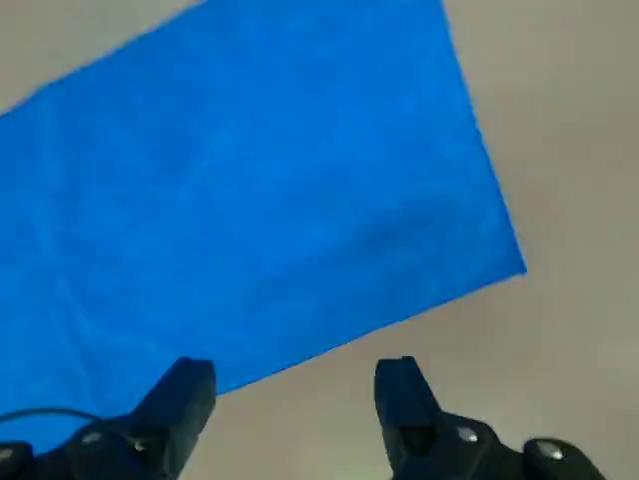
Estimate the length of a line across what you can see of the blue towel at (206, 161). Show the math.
Actual size ~ 34.6 cm
Opposite edges: (163, 26), (273, 372)
Apparent size = sqrt((273 - 163)**2 + (372 - 26)**2) = 363 px
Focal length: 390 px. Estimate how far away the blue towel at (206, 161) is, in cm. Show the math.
Distance from the camera = focal length * actual size / apparent size = 390 * 34.6 / 363 = 37.2 cm
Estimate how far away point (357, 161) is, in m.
0.36
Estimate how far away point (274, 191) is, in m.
0.36
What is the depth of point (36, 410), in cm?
42.5
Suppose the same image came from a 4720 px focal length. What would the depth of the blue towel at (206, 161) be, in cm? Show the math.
Distance from the camera = focal length * actual size / apparent size = 4720 * 34.6 / 363 = 449.9 cm
